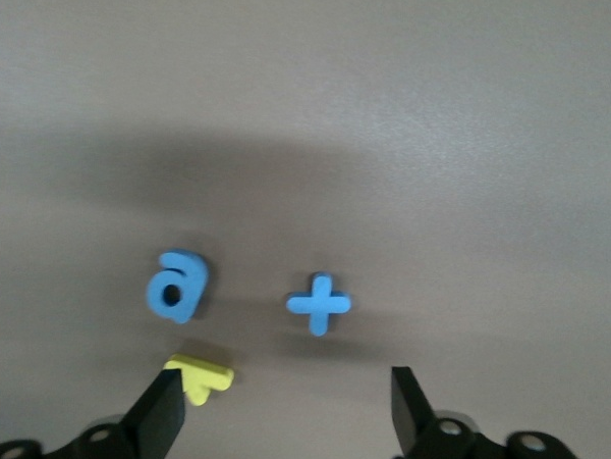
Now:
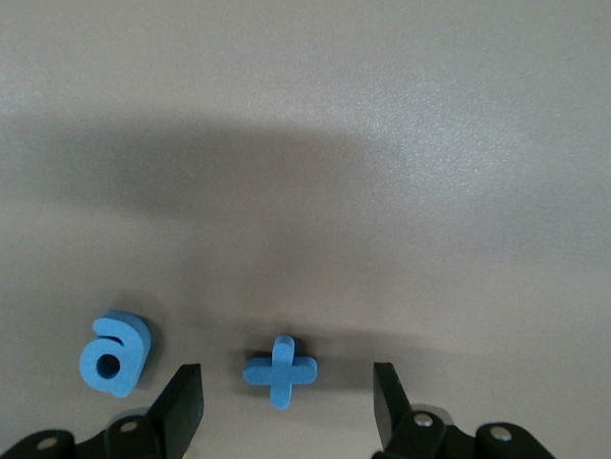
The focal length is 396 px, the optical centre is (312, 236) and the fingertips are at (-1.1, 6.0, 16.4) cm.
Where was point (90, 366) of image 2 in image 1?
[155, 295]
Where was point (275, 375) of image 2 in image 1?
[314, 305]
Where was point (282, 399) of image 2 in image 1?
[320, 326]
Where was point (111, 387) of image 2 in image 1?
[173, 314]
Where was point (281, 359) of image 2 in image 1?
[320, 291]
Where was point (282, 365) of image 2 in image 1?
[320, 296]
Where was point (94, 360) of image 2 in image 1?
[159, 289]
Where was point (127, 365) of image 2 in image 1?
[188, 295]
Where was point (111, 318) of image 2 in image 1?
[176, 253]
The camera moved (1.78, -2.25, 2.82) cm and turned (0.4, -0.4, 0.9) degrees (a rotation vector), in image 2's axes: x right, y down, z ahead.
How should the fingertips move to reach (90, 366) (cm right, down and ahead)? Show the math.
Match in image 1: (155, 295)
Lens distortion: small
Corrected for the turn = (155, 295) rotated by (-0.4, 0.4, -0.9) degrees = (159, 300)
Disparity in x = 159 - 90 = 69 px
Pixels from centre = 159 - 312 = -153 px
Depth = (focal length * move right - pixels from centre * move ahead) / disparity = (396 * 1.78 - (-153) * 2.82) / 69 = (704.88 - (-431.46)) / 69 = 1136.34 / 69 = 16.5 cm
Right of the camera ≈ -9.4 cm
Down from the camera ≈ 5.5 cm
From the fingertips = (right, down, depth) - fingertips = (-9.4, 5.5, 16.5) - (-1.1, 6.0, 16.4) = (-8.3, -0.5, 0.1) cm
Between the fingers? no
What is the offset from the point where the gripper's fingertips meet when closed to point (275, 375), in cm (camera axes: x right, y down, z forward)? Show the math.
Match in image 1: (314, 305)
Lens distortion: small
Corrected for the turn = (314, 305) rotated by (-0.4, 0.4, -0.9) degrees = (318, 308)
Disparity in y = 308 - 375 = -67 px
Pixels from centre = 308 - 236 = 72 px
Depth = (focal length * move down - pixels from centre * move ahead) / disparity = (396 * (-2.25) - 72 * 2.82) / (-67) = (-891 - 203.04) / (-67) = -1094.04 / (-67) = 16.3 cm
Right of the camera = (x - centre x) * depth / focal length = (275 - 312) * 16.3 / 396 = -1.5 cm
Down from the camera = (y - centre y) * depth / focal length = (375 - 236) * 16.3 / 396 = 5.7 cm
From the fingertips = (right, down, depth) - fingertips = (-1.5, 5.7, 16.3) - (-1.1, 6.0, 16.4) = (-0.4, -0.3, -0.1) cm
Between the fingers? yes
